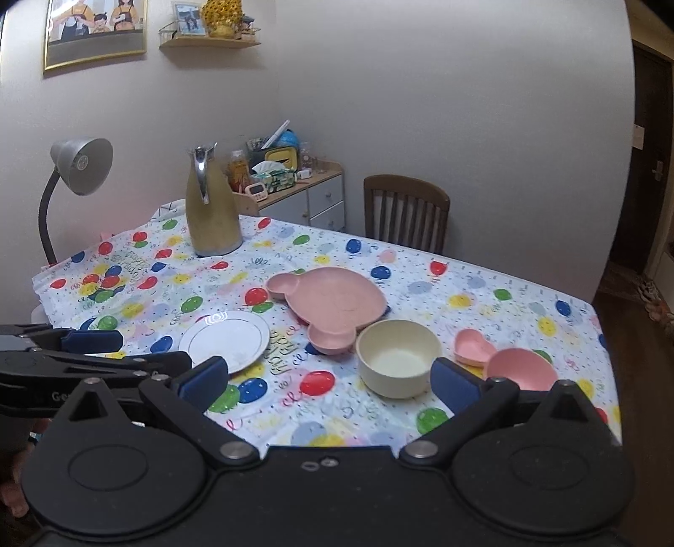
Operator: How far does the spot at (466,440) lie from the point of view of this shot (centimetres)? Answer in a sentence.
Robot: Seen from the camera, the spot at (466,440) lies at a depth of 6.0 cm.
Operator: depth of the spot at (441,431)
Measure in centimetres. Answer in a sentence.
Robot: From the lens, the spot at (441,431) is about 6.2 cm away.
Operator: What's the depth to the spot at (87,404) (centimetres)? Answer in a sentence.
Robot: From where the picture was taken, the spot at (87,404) is about 6.4 cm away.
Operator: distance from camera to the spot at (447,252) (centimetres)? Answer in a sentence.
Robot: The estimated depth of the spot at (447,252) from the camera is 136.8 cm.
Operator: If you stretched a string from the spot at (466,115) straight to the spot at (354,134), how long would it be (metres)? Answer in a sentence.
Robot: The estimated distance from the spot at (354,134) to the spot at (466,115) is 0.522 m.
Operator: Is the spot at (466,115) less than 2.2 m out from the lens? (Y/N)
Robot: Y.
